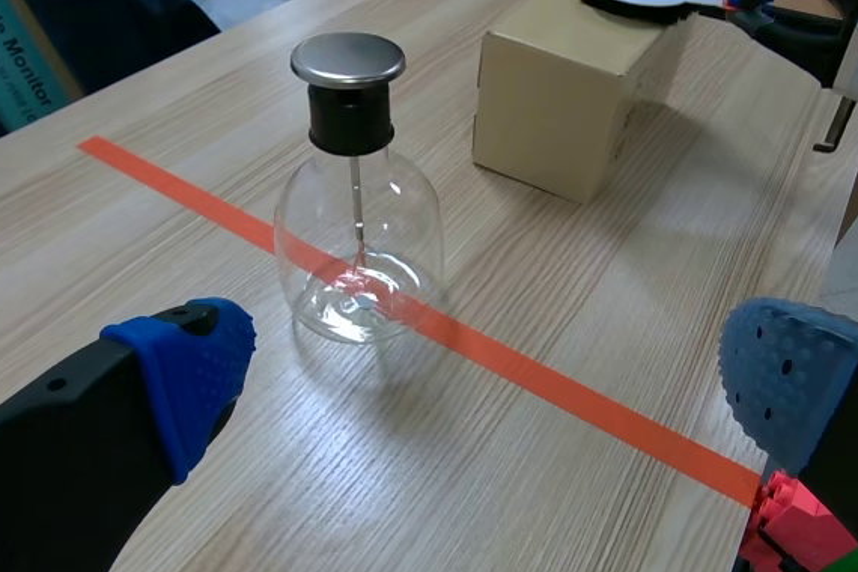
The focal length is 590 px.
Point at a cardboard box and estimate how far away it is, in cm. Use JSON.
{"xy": [572, 73], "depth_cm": 36.7}
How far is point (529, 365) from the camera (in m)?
0.337
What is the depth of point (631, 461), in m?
0.298
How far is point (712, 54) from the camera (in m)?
0.591
